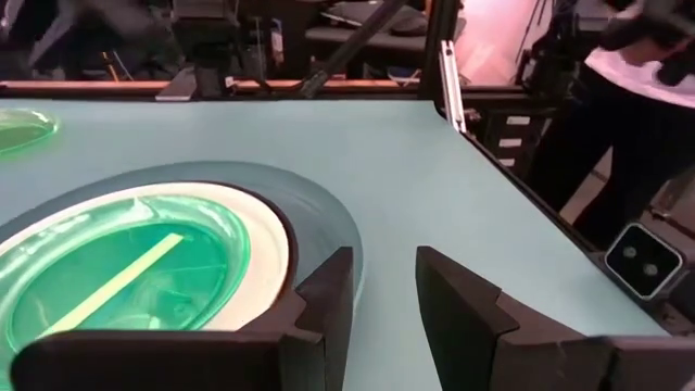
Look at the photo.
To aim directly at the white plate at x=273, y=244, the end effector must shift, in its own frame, down.
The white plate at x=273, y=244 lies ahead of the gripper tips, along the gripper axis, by 12.2 centimetres.
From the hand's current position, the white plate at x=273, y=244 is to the left.
